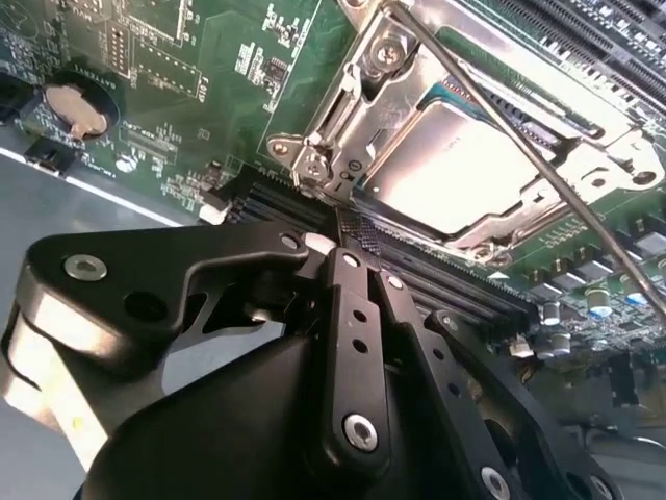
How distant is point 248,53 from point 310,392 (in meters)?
0.090

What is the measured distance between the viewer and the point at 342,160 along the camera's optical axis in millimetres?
127

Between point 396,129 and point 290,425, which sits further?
point 396,129

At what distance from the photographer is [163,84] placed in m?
0.128

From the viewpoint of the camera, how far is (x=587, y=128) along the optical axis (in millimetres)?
106

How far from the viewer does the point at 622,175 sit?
112 mm

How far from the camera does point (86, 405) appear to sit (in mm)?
61

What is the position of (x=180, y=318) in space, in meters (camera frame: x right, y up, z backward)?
(-0.027, -0.012, -0.072)

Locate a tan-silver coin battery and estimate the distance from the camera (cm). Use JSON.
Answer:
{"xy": [76, 109], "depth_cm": 13.7}

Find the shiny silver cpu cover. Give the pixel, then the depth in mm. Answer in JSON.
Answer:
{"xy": [541, 203], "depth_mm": 125}

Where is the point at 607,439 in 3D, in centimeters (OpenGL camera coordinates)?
(13.2, -9.1, -19.5)

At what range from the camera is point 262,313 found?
10.8cm

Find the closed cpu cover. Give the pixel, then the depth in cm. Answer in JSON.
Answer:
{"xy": [343, 104], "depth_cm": 11.2}

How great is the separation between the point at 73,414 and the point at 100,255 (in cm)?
2.7

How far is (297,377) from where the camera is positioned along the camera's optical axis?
77 millimetres

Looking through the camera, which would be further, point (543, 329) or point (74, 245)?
point (543, 329)

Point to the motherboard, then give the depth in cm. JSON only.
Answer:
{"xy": [224, 63], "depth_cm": 11.7}

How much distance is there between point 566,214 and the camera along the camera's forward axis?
128 mm

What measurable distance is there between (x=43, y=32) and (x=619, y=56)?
155 mm

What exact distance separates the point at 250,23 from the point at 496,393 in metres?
0.112

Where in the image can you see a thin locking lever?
(520, 141)

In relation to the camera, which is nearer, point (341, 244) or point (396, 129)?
point (396, 129)
